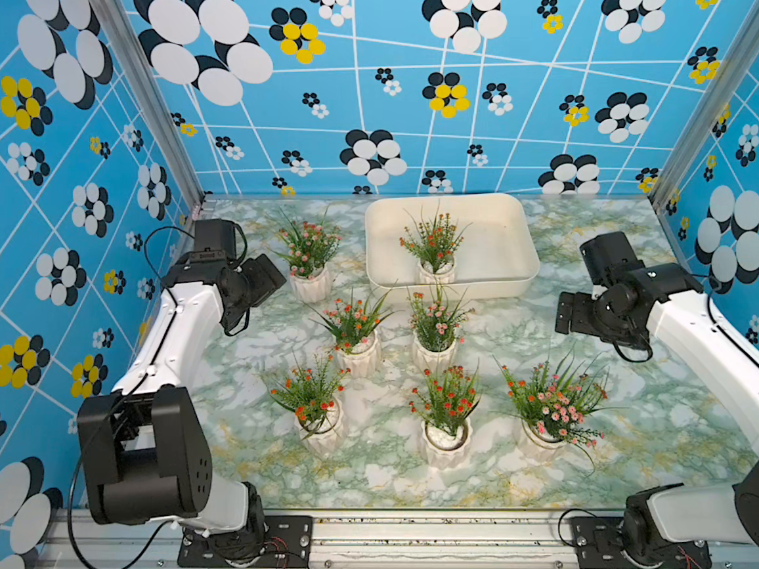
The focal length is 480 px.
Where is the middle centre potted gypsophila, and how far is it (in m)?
(436, 319), 0.862 m
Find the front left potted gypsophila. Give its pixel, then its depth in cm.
(313, 395), 78.8 cm
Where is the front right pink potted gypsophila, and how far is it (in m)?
(557, 407), 0.734 m
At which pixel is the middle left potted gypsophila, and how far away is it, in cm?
(354, 324), 84.9 cm
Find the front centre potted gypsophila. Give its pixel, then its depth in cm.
(447, 403), 74.0 cm
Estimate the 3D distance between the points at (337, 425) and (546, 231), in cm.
67.1
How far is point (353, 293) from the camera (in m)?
1.05
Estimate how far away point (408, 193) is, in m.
1.28
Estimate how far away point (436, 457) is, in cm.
77.7
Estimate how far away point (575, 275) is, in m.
1.08
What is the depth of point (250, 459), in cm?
83.7
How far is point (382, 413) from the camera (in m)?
0.89
